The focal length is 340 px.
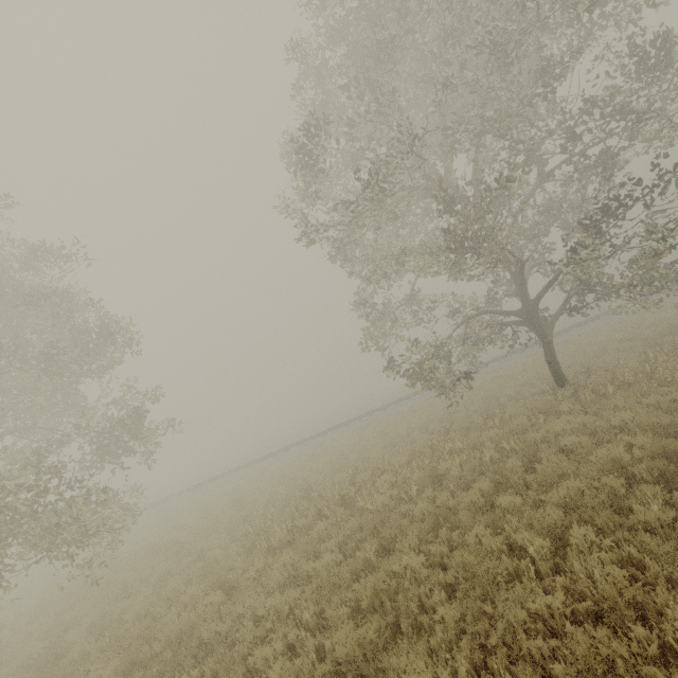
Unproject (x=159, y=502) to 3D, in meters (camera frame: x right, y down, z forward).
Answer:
(-14.86, 13.54, 28.05)

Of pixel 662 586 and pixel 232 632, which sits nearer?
pixel 662 586

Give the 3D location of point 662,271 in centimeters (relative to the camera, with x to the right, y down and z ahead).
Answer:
(1128, -234, 1181)

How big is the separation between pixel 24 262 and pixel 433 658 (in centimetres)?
1602

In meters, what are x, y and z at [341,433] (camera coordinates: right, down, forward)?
(0.20, 7.20, 25.75)

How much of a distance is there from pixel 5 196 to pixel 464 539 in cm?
1835

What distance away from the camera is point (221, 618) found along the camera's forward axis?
303 inches

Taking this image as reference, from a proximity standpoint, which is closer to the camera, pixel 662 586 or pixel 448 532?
pixel 662 586

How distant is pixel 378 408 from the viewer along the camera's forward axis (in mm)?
29234

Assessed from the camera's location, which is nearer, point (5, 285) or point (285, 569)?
point (285, 569)

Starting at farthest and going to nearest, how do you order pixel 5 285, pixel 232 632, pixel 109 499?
pixel 109 499, pixel 5 285, pixel 232 632

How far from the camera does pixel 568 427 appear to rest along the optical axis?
28.7ft

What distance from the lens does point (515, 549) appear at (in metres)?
5.94

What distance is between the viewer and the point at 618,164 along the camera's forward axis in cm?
1077

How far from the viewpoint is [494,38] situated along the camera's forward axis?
32.8 ft

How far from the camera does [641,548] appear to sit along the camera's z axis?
4781 millimetres

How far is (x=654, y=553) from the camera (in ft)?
14.1

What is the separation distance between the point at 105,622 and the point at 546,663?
36.4 ft

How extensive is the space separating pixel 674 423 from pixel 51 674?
14.4 m

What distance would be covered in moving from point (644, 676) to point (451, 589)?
3.06 m

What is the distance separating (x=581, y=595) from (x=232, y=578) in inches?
315

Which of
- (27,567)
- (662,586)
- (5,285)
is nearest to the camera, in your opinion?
(662,586)
